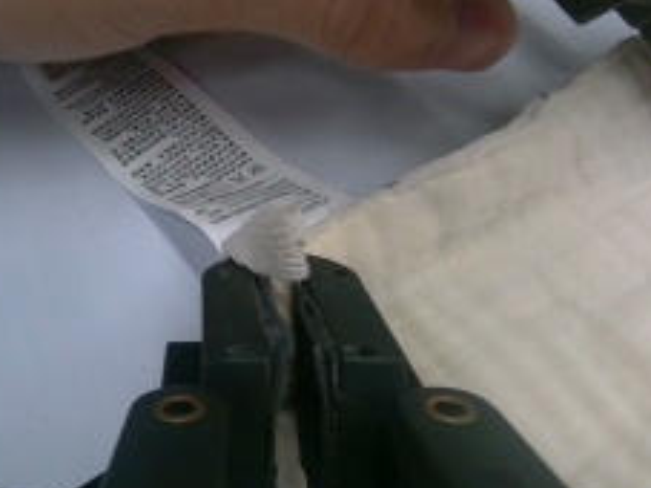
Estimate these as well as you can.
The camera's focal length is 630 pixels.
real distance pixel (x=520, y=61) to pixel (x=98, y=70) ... 9.9 centimetres
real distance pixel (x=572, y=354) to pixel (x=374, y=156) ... 6.2 centimetres
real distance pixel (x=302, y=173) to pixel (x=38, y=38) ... 5.9 centimetres
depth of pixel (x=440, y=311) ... 10.0 centimetres
